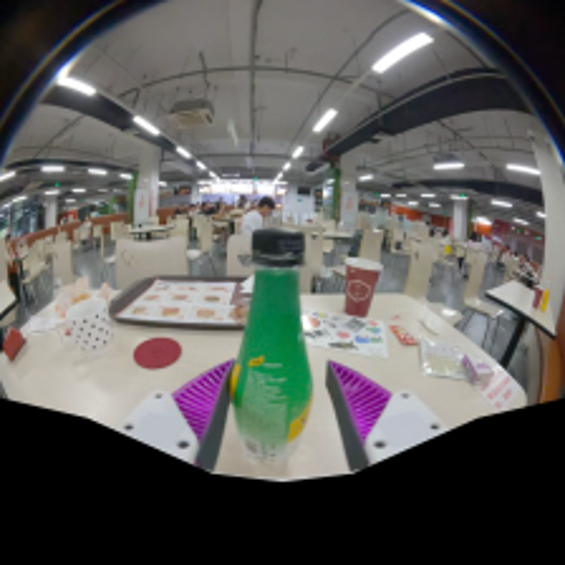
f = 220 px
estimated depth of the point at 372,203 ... 276.2 in.
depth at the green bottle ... 4.5 in.
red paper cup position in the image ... 361,288
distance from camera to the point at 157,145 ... 161.8 in.
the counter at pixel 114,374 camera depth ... 9.3 in.
